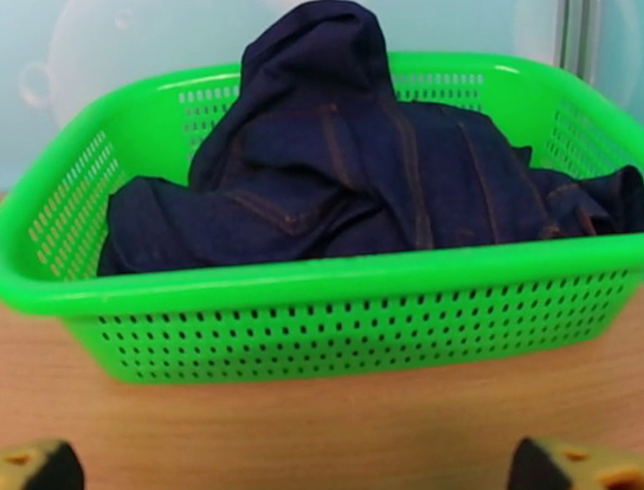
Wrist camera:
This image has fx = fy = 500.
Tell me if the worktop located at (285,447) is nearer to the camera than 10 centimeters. no
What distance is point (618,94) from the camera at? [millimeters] I'd estimate 388 millimeters.
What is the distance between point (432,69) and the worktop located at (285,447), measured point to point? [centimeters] approx 29.8 centimeters
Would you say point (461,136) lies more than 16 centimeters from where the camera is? yes
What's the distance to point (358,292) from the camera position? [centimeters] 16.6 centimeters from the camera.
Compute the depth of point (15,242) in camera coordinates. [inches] Approximately 8.2 inches.
